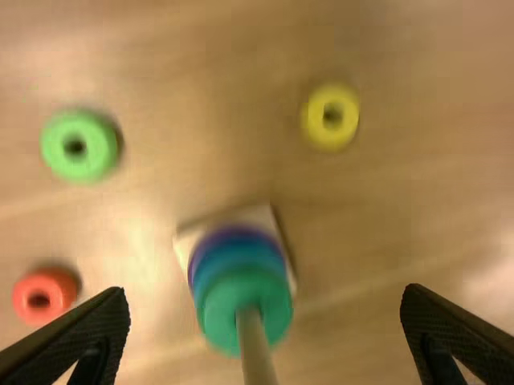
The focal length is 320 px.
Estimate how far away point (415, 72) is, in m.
0.279
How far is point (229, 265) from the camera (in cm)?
19.6
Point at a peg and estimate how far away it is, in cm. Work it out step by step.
Pixel: (255, 349)
Edge pixels: (241, 351), (267, 344)
Size in the image = √((267 − 241)² + (351 − 344)²) = 27 px
Actual size ≈ 1.3 cm
Distance from the camera = focal length × actual size / size in the image = 320 × 1.3 / 27 = 15.4 cm
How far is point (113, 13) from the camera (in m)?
0.238
